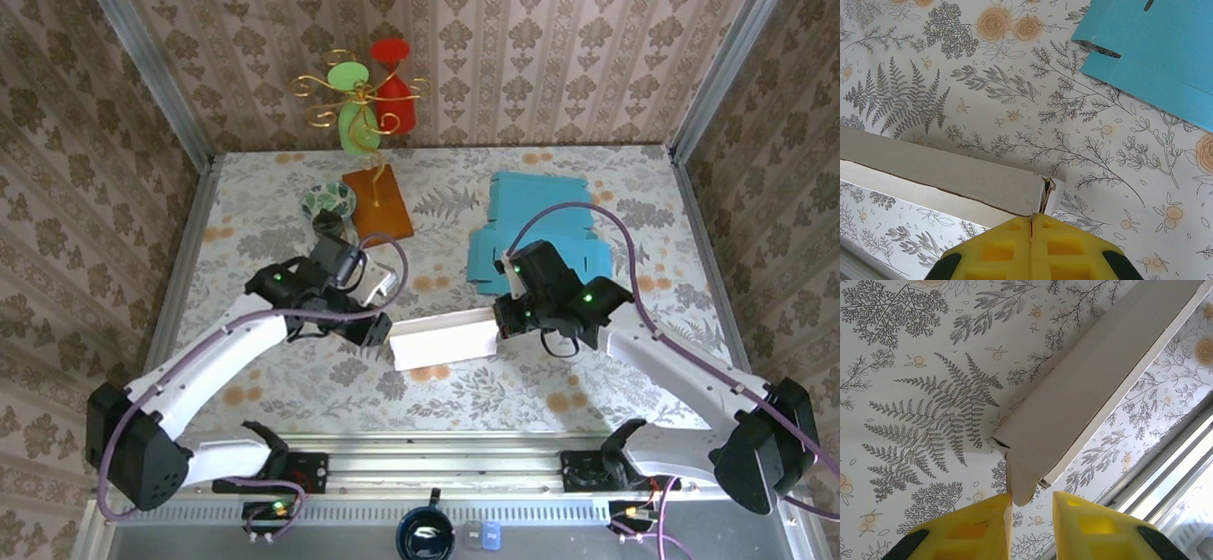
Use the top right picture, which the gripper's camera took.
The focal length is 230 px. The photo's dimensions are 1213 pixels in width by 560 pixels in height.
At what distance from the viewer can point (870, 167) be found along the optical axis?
135 millimetres

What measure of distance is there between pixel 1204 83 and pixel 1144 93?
1.84 inches

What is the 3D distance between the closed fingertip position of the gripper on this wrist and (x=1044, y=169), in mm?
138

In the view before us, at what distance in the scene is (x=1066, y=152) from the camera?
22.7cm

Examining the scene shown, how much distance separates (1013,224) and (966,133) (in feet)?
0.61

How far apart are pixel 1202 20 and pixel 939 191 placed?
24.3cm

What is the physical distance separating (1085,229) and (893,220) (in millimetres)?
220

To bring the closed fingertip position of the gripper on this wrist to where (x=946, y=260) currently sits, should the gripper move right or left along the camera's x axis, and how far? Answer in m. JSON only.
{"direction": "left", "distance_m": 0.023}

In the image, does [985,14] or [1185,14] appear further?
[985,14]

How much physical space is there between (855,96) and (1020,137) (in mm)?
235

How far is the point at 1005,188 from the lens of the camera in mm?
126

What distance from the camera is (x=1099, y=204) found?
0.21 meters

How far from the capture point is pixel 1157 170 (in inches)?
8.12

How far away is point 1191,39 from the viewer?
0.627 feet

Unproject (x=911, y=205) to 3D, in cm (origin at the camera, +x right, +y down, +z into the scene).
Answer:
(-13.5, 7.7, 26.3)

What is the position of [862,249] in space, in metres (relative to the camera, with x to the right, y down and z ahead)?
(-0.202, 0.133, 0.274)

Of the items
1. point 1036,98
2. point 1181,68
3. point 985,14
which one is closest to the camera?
point 1181,68

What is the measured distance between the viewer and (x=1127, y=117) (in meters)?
0.22

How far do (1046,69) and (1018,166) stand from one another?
4.13 inches

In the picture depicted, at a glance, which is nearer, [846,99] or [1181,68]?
[1181,68]

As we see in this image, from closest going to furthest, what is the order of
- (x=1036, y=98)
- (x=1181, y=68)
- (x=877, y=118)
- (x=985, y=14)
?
(x=1181, y=68) → (x=1036, y=98) → (x=985, y=14) → (x=877, y=118)

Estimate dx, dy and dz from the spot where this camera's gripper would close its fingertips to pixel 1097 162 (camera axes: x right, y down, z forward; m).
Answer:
(0.066, -0.014, 0.126)

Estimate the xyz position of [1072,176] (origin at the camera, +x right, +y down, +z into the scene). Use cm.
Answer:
(4.3, 3.5, 22.4)

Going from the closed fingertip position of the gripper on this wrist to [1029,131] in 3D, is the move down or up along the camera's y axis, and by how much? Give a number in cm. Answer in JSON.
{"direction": "up", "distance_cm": 4.5}

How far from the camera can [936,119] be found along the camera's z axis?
0.27m

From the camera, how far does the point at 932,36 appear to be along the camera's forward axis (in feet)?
0.91

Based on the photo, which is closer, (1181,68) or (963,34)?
(1181,68)
